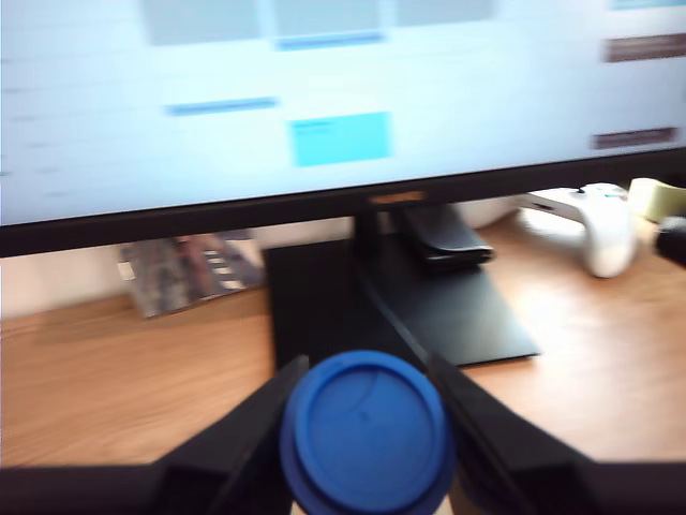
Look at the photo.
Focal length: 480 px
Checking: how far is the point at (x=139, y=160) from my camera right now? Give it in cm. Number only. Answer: 24.4
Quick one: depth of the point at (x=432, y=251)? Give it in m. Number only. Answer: 0.405
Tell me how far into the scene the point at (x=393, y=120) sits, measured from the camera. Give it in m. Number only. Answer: 0.258
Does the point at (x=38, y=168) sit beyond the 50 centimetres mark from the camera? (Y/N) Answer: N
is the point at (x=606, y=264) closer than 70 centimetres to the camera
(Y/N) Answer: Y
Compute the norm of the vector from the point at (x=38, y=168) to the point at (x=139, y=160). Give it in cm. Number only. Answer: 4.7
